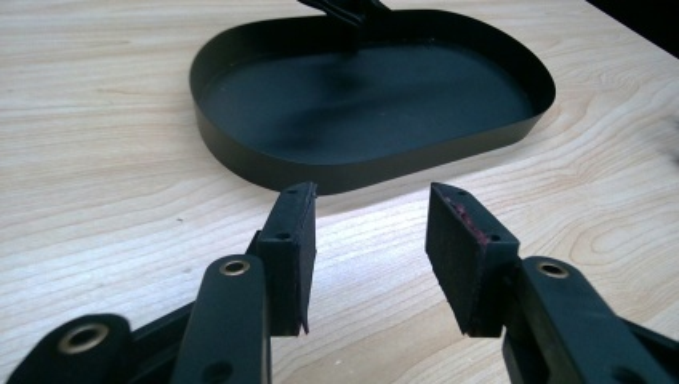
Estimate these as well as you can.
[request] I need to know which of point (224, 282) and point (119, 128) is farther from the camera.
[reply] point (119, 128)
[request] How far back from the lens is point (410, 279) in m?
[reply] 0.193 metres
[request] Work out which of point (570, 250) and point (620, 205) is closer to the camera.
[reply] point (570, 250)
[request] How far away does point (490, 253) sit from the point where this was shot in m?
[reply] 0.072 metres
[request] How far does point (117, 170) lie from the point of view of this shot in m?
[reply] 0.201 metres
